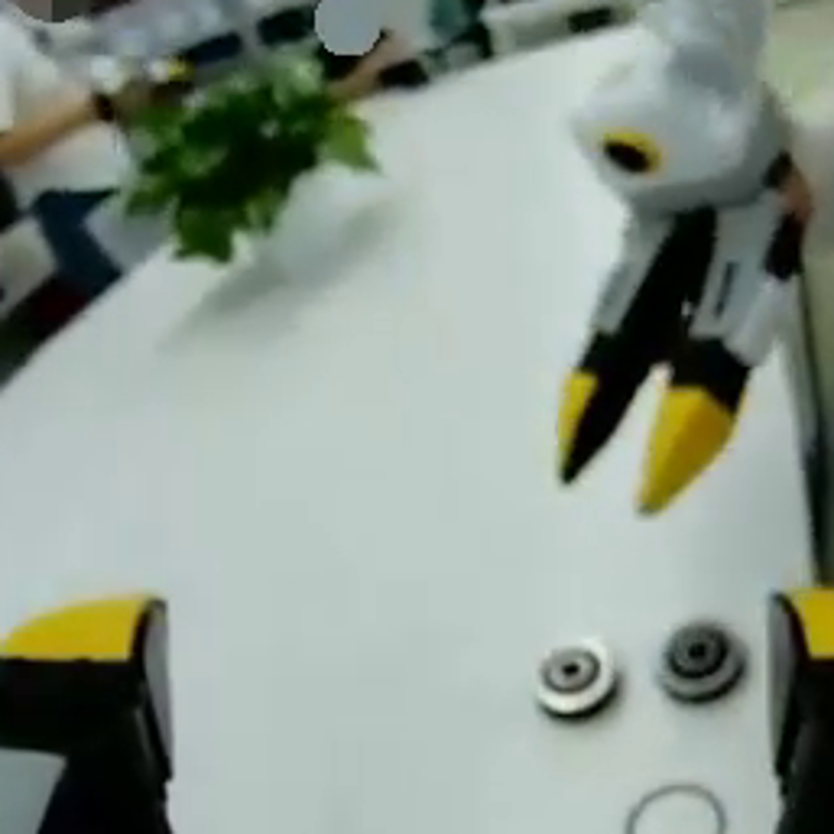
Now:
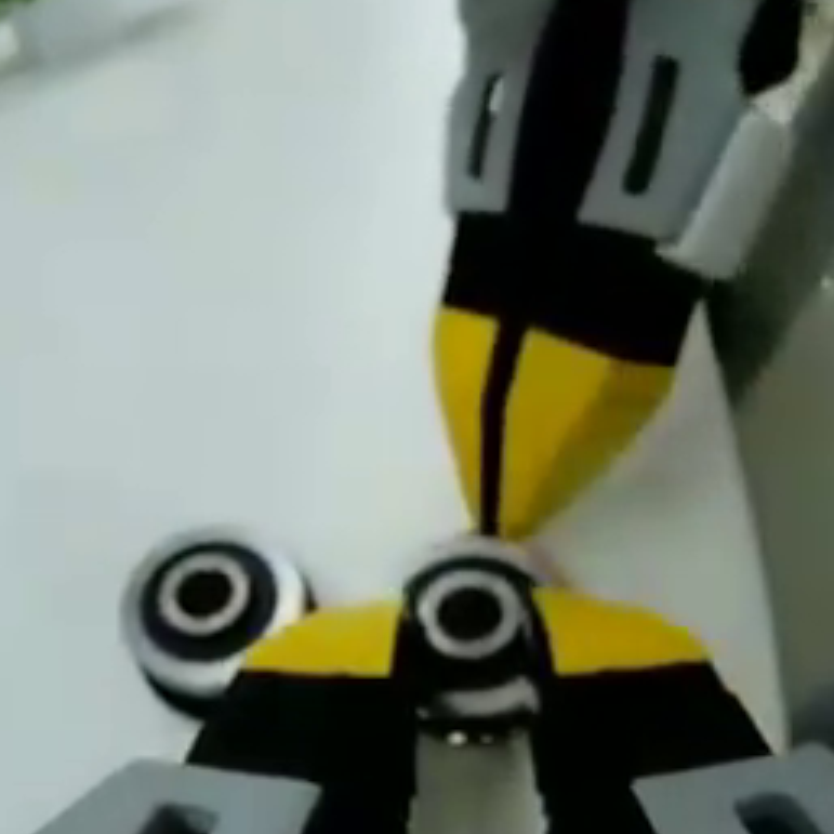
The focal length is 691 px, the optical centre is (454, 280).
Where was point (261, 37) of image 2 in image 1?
[475, 244]
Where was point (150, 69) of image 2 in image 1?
[396, 289]
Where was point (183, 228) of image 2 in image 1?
[485, 455]
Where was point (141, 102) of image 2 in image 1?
[403, 329]
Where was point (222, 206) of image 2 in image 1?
[506, 434]
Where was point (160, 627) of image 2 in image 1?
[549, 688]
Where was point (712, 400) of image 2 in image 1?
[804, 540]
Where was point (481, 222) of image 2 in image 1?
moved
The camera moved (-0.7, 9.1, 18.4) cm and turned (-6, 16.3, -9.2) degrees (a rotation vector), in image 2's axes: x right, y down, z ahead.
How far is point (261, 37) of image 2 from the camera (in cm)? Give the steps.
Match in image 1: (475, 244)
Lens distortion: too large to triangulate
Depth by eye ≈ 62.4 cm
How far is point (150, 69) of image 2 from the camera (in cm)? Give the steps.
Match in image 1: (396, 289)
Lens distortion: too large to triangulate
Depth by eye ≈ 56.4 cm
